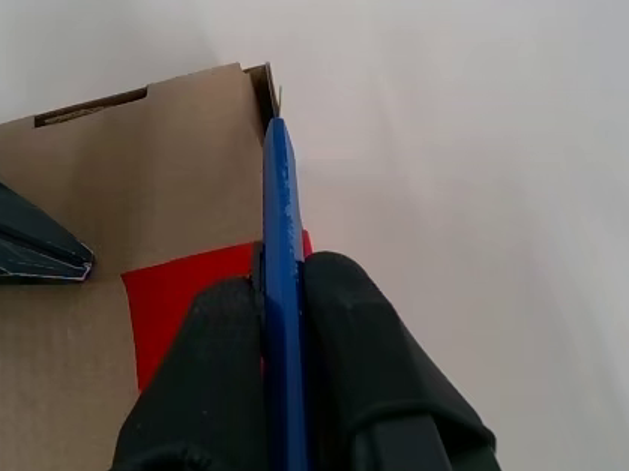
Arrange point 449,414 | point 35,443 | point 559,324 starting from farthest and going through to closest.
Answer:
point 559,324 → point 35,443 → point 449,414

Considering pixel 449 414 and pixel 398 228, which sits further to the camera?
pixel 398 228

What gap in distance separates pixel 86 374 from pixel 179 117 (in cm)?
7.0

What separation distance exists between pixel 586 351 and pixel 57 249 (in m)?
0.159

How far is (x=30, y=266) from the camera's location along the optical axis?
13.3 cm

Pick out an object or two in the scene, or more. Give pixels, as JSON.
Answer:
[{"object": "cutter", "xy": [278, 183]}]

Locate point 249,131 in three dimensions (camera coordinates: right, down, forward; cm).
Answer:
(-1.7, -2.7, 15.1)

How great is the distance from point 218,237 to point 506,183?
4.52 inches

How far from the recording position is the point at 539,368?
19.2 centimetres

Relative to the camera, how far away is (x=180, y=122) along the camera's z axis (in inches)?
6.10

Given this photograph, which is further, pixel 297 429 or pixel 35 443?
pixel 35 443

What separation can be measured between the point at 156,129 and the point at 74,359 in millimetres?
63

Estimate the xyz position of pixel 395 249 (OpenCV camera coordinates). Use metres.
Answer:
(0.027, 0.004, 0.206)

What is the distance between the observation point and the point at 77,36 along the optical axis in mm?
253

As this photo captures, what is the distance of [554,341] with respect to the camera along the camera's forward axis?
0.194m

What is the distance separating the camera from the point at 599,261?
0.662ft

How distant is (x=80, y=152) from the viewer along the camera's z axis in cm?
15.5

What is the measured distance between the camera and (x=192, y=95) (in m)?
0.157
